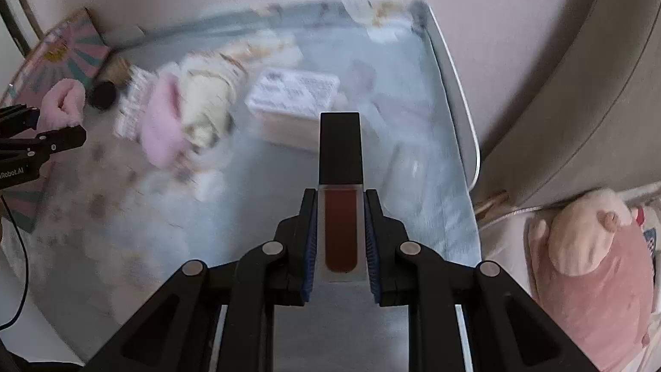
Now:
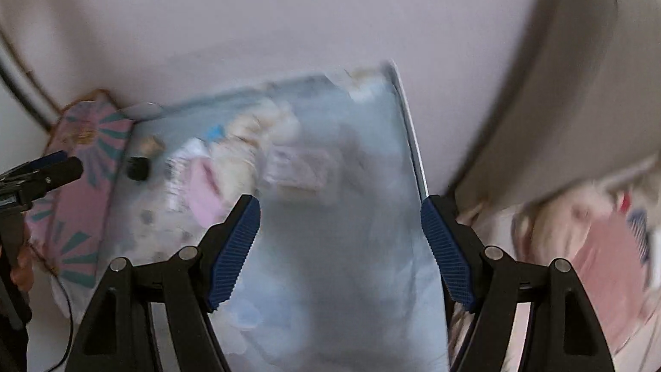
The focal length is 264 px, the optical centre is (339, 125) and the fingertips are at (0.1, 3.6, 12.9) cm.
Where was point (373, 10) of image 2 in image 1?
out of view
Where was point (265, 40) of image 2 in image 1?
out of view
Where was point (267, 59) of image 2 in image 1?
out of view
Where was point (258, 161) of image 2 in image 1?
[240, 84]
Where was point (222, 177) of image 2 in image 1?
[188, 93]
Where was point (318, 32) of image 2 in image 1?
out of view
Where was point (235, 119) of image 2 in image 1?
[224, 47]
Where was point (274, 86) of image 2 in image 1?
[279, 10]
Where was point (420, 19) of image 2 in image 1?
out of view
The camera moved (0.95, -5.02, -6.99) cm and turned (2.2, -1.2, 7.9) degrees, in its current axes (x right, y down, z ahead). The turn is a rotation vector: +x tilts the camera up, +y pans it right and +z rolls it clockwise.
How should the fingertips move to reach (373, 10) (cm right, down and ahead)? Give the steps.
In image 1: out of view, so can't triangulate
Estimated depth: about 26.8 cm
Right of the camera: about 3.7 cm
Down from the camera: about -12.6 cm
From the fingertips = (right, down, depth) - fingertips = (3.7, -12.6, 26.8) - (0.1, 3.6, 12.9) = (3.6, -16.2, 13.9) cm
Would closing now pinch that exact spot? no
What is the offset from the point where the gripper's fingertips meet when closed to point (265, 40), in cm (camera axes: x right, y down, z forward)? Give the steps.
In image 1: out of view, so can't triangulate
Estimated depth: about 28.4 cm
Right of the camera: about -8.5 cm
Down from the camera: about -9.9 cm
From the fingertips = (right, down, depth) - fingertips = (-8.5, -9.9, 28.4) - (0.1, 3.6, 12.9) = (-8.6, -13.5, 15.5) cm
Would closing now pinch that exact spot? no
